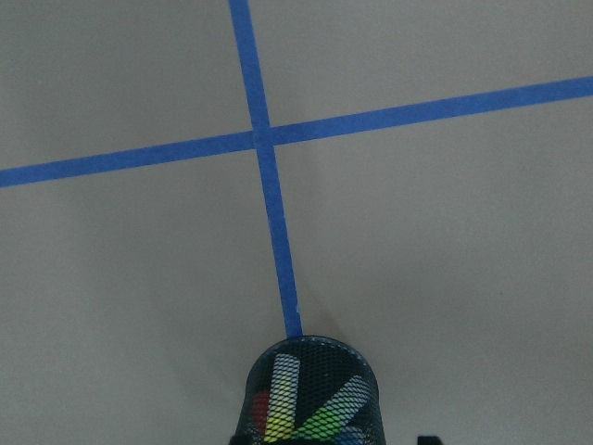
So how far away from us is the point at (447, 317) in this picture? (Unit: millimeters)

253 mm

So how far away from us is the point at (59, 68) in this picture? (Unit: millimeters)

235 mm

So how far away from us is the point at (448, 416) in this picture? (Unit: millimeters)

267 mm

So how far away from us is the point at (410, 311) in this picture? (Unit: millimeters)

253 mm

